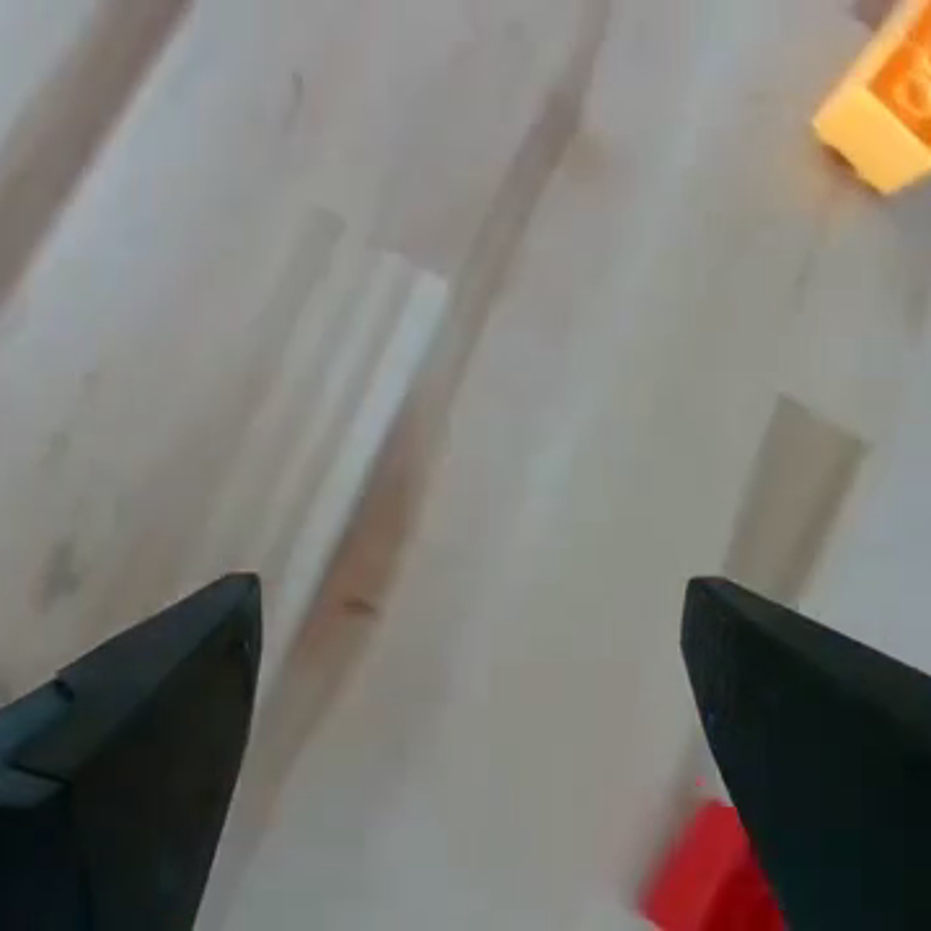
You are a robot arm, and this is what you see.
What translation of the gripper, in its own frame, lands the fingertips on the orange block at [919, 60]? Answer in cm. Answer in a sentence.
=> Move the gripper 13.3 cm right, 8.5 cm up and 16.5 cm forward.
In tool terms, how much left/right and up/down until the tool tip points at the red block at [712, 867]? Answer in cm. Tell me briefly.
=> Approximately 6.1 cm right and 10.1 cm down.
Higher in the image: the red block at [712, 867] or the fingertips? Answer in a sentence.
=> In the image, the fingertips appear higher than the red block at [712, 867].
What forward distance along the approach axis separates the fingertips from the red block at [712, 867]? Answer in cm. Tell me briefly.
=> 5.8 cm along the approach axis.
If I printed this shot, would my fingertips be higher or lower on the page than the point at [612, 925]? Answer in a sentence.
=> The fingertips are higher in the shot.
